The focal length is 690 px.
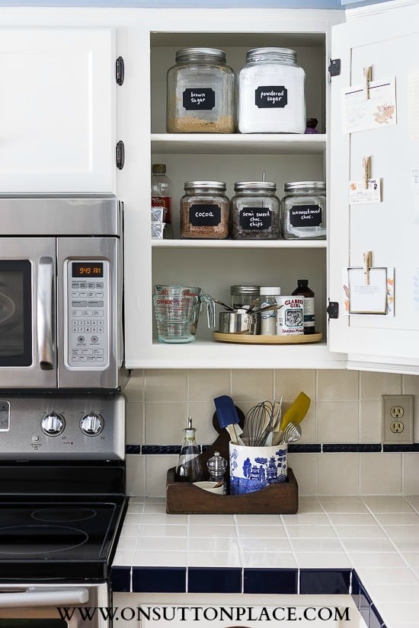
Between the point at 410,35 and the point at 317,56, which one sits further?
the point at 317,56

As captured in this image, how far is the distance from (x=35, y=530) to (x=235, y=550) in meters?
0.48

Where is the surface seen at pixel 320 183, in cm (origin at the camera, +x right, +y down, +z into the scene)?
(29, -34, 180)

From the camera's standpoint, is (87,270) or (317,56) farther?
(317,56)

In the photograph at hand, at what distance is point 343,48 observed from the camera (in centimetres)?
167

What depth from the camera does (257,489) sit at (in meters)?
1.82

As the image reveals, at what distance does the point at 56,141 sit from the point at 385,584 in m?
1.24

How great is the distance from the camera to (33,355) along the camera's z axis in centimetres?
166

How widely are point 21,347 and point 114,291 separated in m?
0.26

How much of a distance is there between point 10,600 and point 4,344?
575 millimetres

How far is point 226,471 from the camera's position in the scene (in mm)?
1966

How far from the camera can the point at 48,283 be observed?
1628mm

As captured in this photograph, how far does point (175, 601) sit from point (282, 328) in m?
0.71

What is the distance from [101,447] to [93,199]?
655 millimetres

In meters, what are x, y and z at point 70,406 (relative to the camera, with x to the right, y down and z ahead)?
(-0.37, 0.25, 1.86)

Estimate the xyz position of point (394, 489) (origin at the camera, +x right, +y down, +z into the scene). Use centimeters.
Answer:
(54, 51, 203)

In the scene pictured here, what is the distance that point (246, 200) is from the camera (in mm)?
1813

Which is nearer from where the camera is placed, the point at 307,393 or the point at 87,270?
the point at 87,270

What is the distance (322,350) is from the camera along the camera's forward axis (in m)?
1.77

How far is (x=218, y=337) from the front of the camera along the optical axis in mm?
1851

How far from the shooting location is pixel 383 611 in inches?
51.3
